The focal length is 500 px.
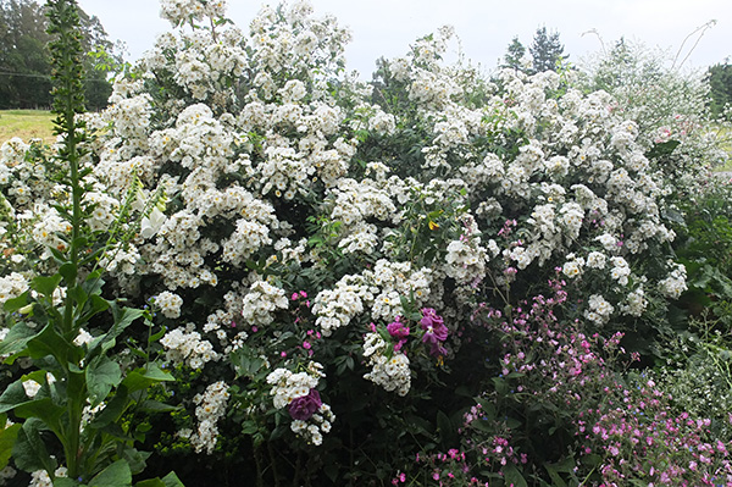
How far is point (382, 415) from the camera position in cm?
231

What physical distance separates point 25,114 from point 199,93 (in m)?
6.01

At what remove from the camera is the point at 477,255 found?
2553mm

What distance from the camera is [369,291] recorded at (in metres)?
2.37

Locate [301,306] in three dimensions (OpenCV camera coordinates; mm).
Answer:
(-320, 317, 2475)

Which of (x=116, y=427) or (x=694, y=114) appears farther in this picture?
(x=694, y=114)

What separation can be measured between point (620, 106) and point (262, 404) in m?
4.23

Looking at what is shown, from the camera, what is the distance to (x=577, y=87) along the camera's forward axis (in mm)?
5750

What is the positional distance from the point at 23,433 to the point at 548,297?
2.72 m

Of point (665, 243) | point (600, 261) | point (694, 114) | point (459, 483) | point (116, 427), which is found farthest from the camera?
point (694, 114)

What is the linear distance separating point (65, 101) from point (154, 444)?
1591 mm

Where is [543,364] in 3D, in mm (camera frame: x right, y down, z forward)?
(830, 565, 2318)

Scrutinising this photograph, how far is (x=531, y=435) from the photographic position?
245 cm

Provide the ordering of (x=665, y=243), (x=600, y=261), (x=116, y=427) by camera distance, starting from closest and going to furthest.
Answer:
1. (x=116, y=427)
2. (x=600, y=261)
3. (x=665, y=243)

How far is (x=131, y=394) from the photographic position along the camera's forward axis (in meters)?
1.66

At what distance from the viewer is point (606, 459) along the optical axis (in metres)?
2.07

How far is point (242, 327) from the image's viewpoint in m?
2.64

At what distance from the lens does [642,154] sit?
11.5 ft

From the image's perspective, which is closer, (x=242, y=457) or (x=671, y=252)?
(x=242, y=457)

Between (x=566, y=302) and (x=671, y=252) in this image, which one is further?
(x=671, y=252)

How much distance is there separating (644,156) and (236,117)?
3.08 meters

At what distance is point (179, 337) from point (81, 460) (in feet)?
2.62

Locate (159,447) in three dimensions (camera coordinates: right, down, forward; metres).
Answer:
(-0.93, 0.92, 2.23)
